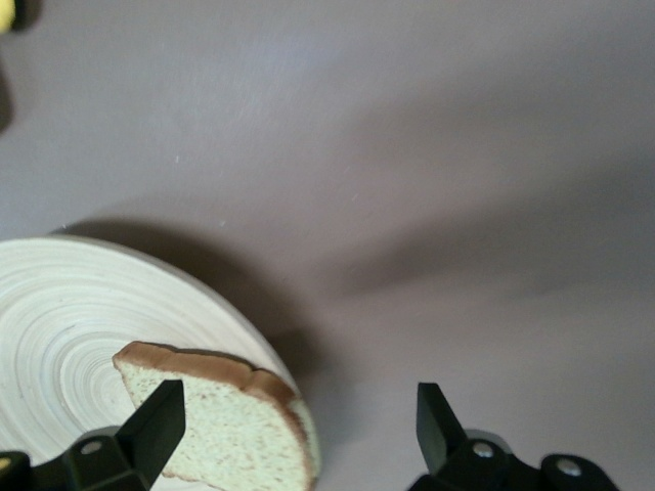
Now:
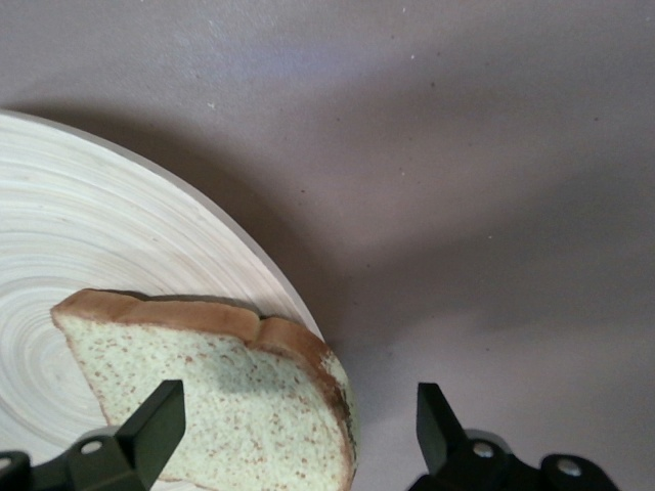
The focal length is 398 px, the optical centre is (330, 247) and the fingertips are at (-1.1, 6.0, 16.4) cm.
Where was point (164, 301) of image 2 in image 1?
[188, 353]
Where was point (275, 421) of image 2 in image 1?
[260, 442]
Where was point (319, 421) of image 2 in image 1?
[288, 443]
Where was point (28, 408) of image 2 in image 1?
[90, 422]
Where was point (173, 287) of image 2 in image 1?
[194, 344]
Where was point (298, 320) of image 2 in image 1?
[277, 373]
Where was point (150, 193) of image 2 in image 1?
[180, 290]
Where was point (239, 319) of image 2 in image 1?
[237, 371]
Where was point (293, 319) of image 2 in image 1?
[273, 372]
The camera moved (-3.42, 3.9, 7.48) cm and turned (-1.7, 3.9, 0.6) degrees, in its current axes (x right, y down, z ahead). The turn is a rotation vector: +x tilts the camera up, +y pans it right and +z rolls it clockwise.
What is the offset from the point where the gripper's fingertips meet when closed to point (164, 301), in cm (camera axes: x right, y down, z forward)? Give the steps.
Same point in image 1: (188, 353)
Lens distortion: small
Corrected for the turn = (188, 353) rotated by (1.7, -3.9, -0.6) degrees = (159, 345)
Parallax in y = 345 - 301 = 44 px
Pixels from centre = 345 - 247 = 98 px
Depth = (focal length × move down - pixels from centre × move ahead) / parallax = (398 × 3.9 - 98 × 7.48) / 44 = (1552.2 - 733.04) / 44 = 819.16 / 44 = 18.6 cm
Right of the camera = (x - centre x) × depth / focal length = (164 - 330) × 18.6 / 398 = -7.8 cm
Down from the camera = (y - centre y) × depth / focal length = (301 - 247) × 18.6 / 398 = 2.5 cm
Offset = (right, down, depth) - fingertips = (-7.8, 2.5, 18.6) - (-1.1, 6.0, 16.4) = (-6.7, -3.5, 2.2) cm
If I closed now, would that point be between the fingertips? no
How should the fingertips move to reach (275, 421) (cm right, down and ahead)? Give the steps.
Same point in image 1: (260, 442)
Lens distortion: small
Corrected for the turn = (260, 442) rotated by (1.7, -3.9, -0.6) degrees = (235, 431)
Parallax in x = 235 - 275 = -40 px
Pixels from centre = 235 - 330 = -95 px
Depth = (focal length × move right - pixels from centre × move ahead) / parallax = (398 × (-3.42) - (-95) × 7.48) / (-40) = (-1361.16 - (-710.6)) / (-40) = -650.56 / (-40) = 16.3 cm
Right of the camera = (x - centre x) × depth / focal length = (275 - 330) × 16.3 / 398 = -2.3 cm
Down from the camera = (y - centre y) × depth / focal length = (421 - 247) × 16.3 / 398 = 7.1 cm
Offset = (right, down, depth) - fingertips = (-2.3, 7.1, 16.3) - (-1.1, 6.0, 16.4) = (-1.2, 1.1, -0.1) cm
If I closed now, would that point be between the fingertips? maybe
